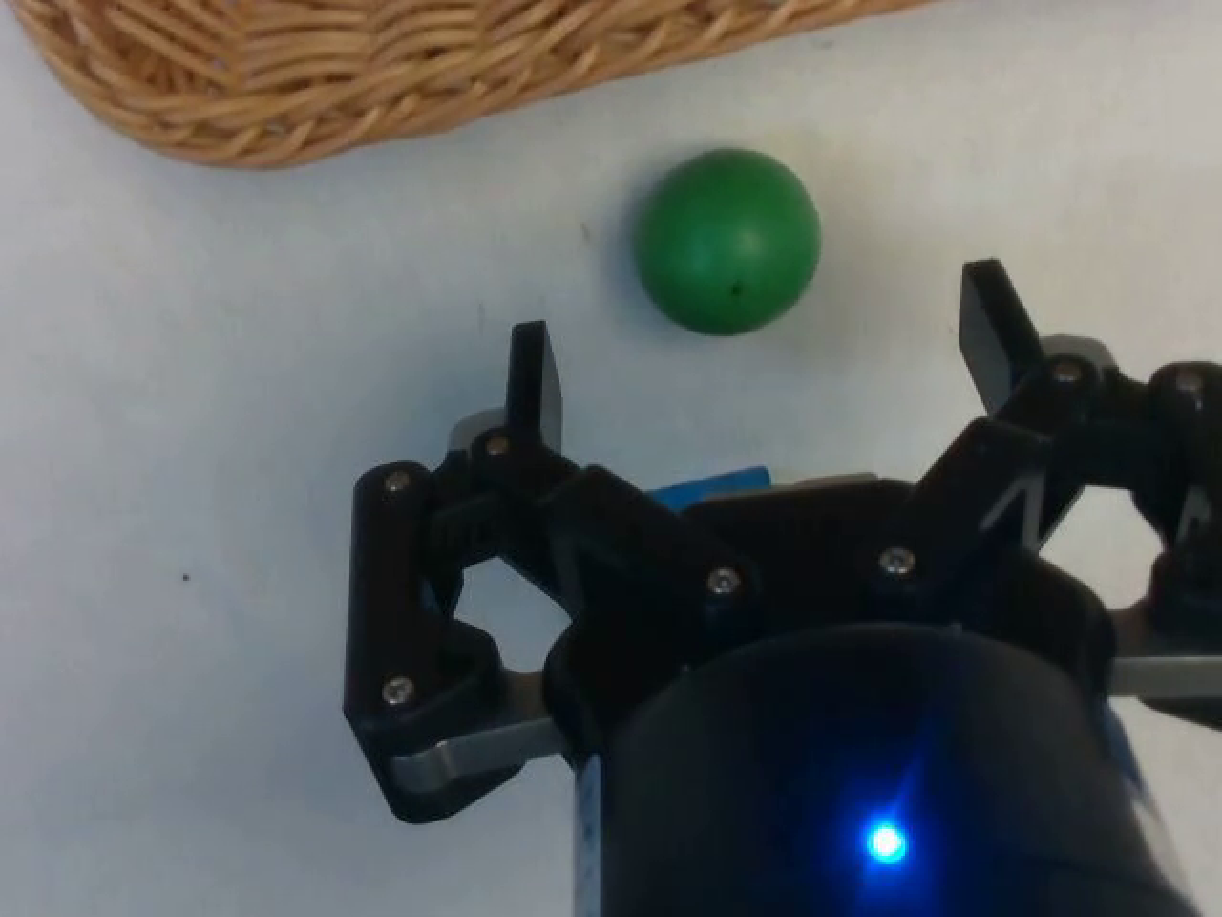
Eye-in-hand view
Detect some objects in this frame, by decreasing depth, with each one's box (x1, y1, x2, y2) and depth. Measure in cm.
blue block: [651, 466, 771, 512]; 34.1 cm
green ball: [634, 149, 821, 336]; 25.6 cm
wicker basket: [10, 0, 926, 168]; 22.2 cm

